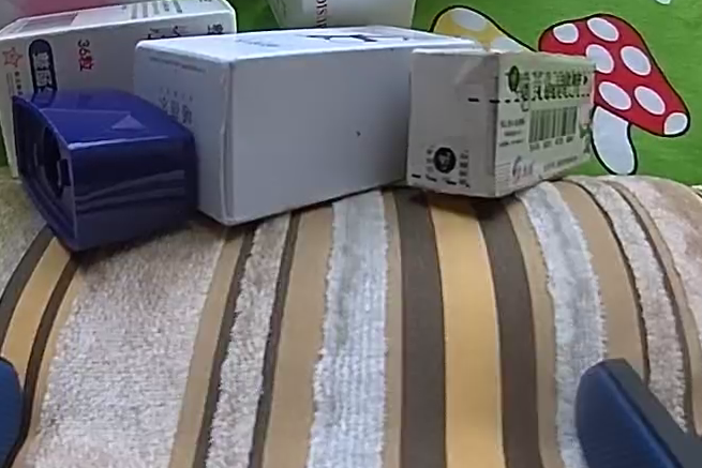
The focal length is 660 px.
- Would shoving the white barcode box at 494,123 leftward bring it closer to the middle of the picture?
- yes
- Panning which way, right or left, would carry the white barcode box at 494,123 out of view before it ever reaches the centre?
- left
